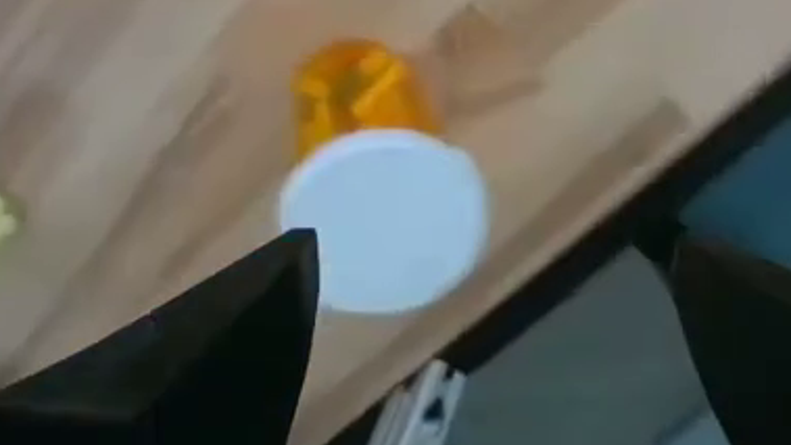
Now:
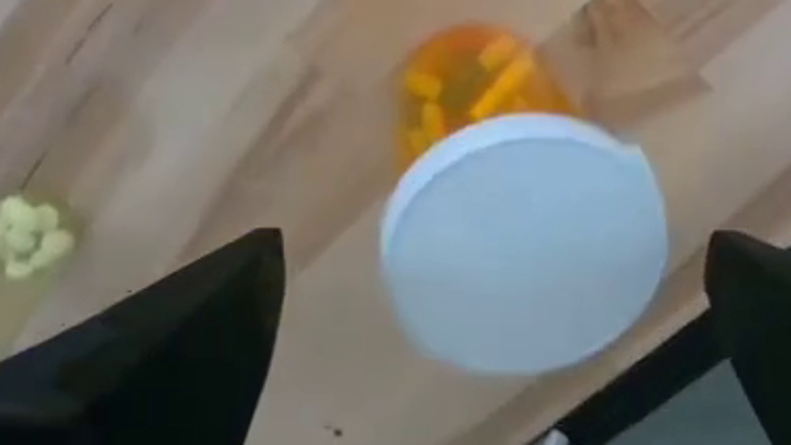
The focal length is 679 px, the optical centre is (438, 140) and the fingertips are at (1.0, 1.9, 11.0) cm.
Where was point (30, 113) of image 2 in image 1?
out of view
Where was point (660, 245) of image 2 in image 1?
[477, 221]
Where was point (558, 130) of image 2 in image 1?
[405, 142]
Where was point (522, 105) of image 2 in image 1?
[392, 108]
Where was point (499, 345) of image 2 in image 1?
[369, 293]
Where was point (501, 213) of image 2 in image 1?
[366, 200]
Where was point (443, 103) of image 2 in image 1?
[331, 103]
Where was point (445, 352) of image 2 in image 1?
[327, 299]
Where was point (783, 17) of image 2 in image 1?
[601, 32]
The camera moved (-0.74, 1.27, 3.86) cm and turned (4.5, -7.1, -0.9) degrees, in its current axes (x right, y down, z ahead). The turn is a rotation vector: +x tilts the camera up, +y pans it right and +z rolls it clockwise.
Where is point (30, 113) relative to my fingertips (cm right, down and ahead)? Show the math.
Same point in image 1: out of view, so can't triangulate
Depth by eye ≈ 15.3 cm
Right of the camera = (x - centre x) × depth / focal length = (30 - 438) × 15.3 / 679 = -9.2 cm
Down from the camera = (y - centre y) × depth / focal length = (113 - 140) × 15.3 / 679 = -0.6 cm
Offset = (right, down, depth) - fingertips = (-9.2, -0.6, 15.3) - (1.0, 1.9, 11.0) = (-10.2, -2.5, 4.3) cm
Between the fingers? no
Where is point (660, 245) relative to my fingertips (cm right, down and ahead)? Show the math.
Same point in image 1: (477, 221)
Lens distortion: small
With the camera's turn undone = (477, 221) rotated by (-4.5, 7.1, 0.9) degrees = (562, 279)
Parallax in x = 562 - 660 = -98 px
Pixels from centre = 562 - 438 = 124 px
Depth = (focal length × move right - pixels from centre × move ahead) / parallax = (679 × (-0.74) - 124 × 3.86) / (-98) = (-502.46 - 478.64) / (-98) = -981.1 / (-98) = 10.0 cm
Right of the camera = (x - centre x) × depth / focal length = (660 - 438) × 10.0 / 679 = 3.3 cm
Down from the camera = (y - centre y) × depth / focal length = (245 - 140) × 10.0 / 679 = 1.5 cm
Offset = (right, down, depth) - fingertips = (3.3, 1.5, 10.0) - (1.0, 1.9, 11.0) = (2.3, -0.4, -1.0) cm
Between the fingers? maybe
